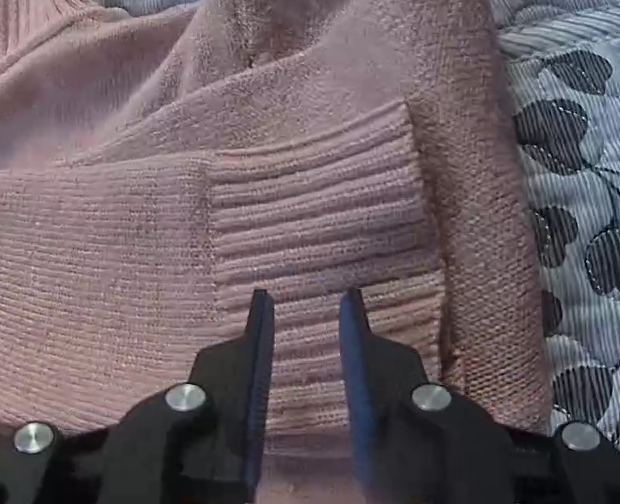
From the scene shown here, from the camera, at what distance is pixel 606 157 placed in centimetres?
14.4

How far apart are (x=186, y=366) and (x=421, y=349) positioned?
78mm

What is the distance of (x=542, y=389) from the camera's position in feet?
0.423

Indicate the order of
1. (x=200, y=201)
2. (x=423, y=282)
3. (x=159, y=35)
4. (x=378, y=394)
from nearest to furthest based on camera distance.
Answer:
(x=378, y=394) → (x=423, y=282) → (x=200, y=201) → (x=159, y=35)

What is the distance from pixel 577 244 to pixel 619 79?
0.214 ft

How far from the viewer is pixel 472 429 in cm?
7.4

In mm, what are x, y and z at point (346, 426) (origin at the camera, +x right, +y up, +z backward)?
(10, -51, -138)

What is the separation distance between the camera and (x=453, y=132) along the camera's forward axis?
0.139m

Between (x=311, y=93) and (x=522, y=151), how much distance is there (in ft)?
0.251

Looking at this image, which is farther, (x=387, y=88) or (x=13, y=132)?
(x=13, y=132)

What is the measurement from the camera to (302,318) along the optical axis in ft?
0.489

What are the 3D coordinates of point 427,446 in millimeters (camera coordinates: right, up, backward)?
(19, -33, -76)

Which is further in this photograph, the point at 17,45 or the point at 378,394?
the point at 17,45

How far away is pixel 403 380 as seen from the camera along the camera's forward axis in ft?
0.294

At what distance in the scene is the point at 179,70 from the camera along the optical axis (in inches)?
7.54

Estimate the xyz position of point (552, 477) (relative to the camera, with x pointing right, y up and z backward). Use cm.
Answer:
(3.9, -3.8, -6.7)

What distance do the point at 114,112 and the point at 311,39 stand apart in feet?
0.320

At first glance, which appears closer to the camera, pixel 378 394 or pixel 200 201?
pixel 378 394

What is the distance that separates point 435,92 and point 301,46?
0.221 ft

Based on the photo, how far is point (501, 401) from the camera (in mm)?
127

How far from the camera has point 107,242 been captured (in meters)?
0.182

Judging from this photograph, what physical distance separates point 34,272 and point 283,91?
13.0 cm

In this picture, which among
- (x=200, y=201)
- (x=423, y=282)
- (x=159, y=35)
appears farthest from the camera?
(x=159, y=35)
